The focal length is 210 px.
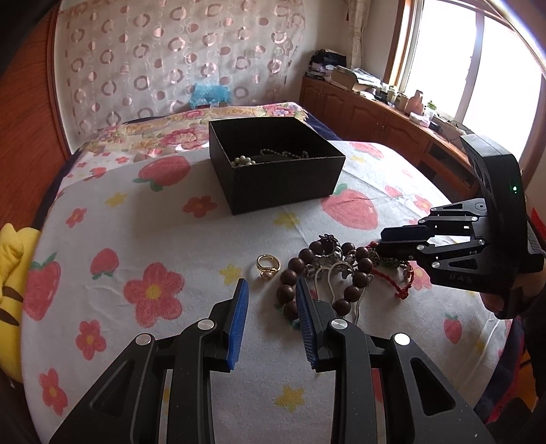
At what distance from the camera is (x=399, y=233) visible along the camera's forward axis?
191 millimetres

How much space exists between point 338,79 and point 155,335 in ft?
6.609

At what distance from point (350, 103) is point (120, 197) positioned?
175.9cm

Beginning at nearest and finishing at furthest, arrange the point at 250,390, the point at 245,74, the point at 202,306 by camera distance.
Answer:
the point at 250,390
the point at 202,306
the point at 245,74

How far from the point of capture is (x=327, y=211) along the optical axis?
22.8cm

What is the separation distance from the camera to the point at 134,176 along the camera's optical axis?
23.4cm

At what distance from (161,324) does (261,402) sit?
88 mm

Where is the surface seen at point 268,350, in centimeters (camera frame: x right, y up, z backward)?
(-0.3, -8.1, -12.7)

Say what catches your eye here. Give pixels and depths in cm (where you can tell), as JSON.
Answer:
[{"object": "gold ring", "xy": [266, 266]}, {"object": "yellow plush toy", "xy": [10, 274]}, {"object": "red cord bracelet", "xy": [396, 280]}, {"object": "brown wooden bead bracelet", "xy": [307, 274]}, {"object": "black open box", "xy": [273, 164], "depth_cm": 17.8}, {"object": "floral bed", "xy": [204, 126]}]

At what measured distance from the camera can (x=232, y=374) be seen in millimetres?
113

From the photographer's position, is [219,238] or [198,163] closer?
[219,238]

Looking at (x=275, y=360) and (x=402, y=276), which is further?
(x=402, y=276)

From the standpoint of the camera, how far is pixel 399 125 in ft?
3.547

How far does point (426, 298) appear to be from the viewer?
0.539 feet

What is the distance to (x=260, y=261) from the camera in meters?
0.175

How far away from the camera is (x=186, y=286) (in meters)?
0.151

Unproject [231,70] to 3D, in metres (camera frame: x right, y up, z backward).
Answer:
(-0.377, 1.496, -1.492)

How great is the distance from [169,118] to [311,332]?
1366 millimetres
